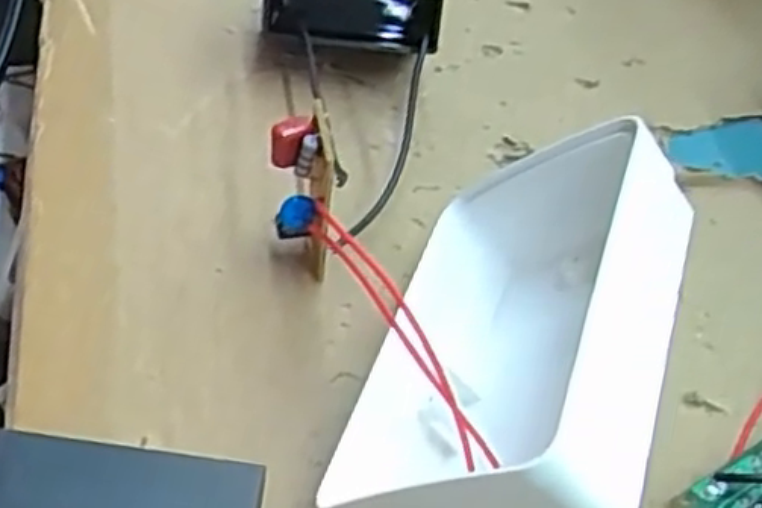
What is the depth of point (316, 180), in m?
0.205
